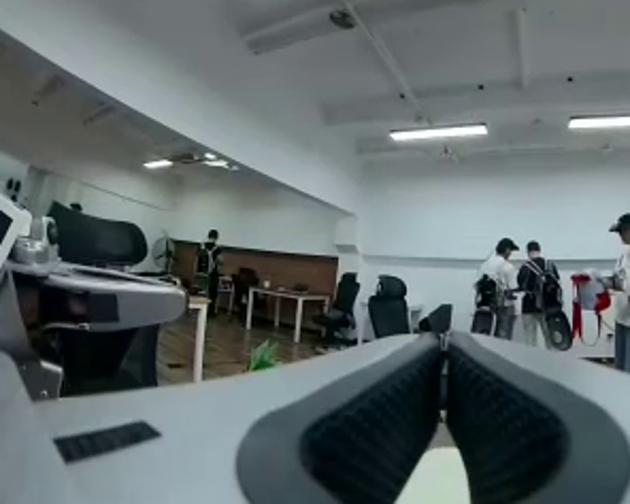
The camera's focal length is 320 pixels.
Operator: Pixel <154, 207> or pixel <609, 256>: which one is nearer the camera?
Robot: Between pixel <609, 256> and pixel <154, 207>, the nearer to the camera turns out to be pixel <609, 256>.
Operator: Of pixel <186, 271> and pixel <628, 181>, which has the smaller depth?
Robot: Of pixel <186, 271> and pixel <628, 181>, the shallower in depth is pixel <628, 181>.
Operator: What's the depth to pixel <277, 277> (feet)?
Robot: The picture puts pixel <277, 277> at a depth of 20.7 ft.
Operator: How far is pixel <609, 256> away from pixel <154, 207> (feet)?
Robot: The vector from pixel <609, 256> to pixel <154, 207> has a length of 26.7 ft.
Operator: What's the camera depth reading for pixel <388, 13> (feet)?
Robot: Pixel <388, 13> is at a depth of 7.5 ft.
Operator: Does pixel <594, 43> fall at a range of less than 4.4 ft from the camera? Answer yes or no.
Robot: No
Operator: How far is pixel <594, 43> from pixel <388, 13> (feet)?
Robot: A straight line from pixel <594, 43> to pixel <388, 13> would be 6.7 ft long.
